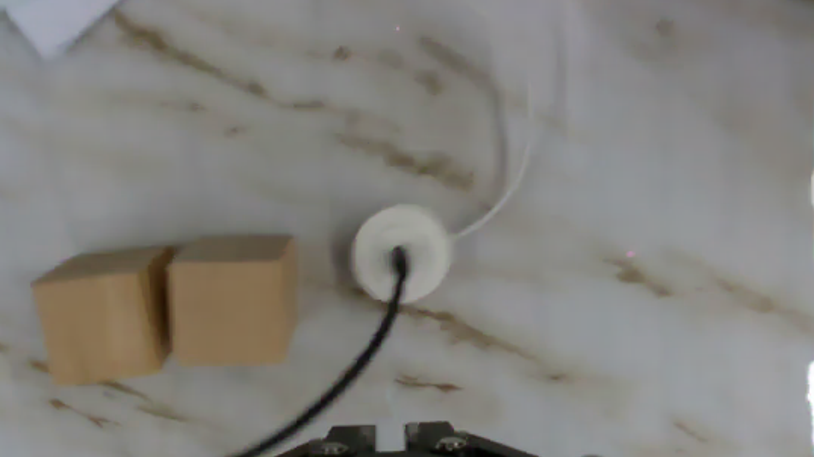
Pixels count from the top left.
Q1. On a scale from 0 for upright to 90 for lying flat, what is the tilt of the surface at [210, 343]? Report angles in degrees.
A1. 89 degrees

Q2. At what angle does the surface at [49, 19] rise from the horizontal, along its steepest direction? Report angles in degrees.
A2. 5 degrees

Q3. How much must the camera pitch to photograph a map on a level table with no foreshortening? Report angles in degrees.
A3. 15 degrees

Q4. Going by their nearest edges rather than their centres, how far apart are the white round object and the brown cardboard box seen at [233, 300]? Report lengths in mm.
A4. 34 millimetres

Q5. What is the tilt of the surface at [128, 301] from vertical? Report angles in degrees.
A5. 87 degrees

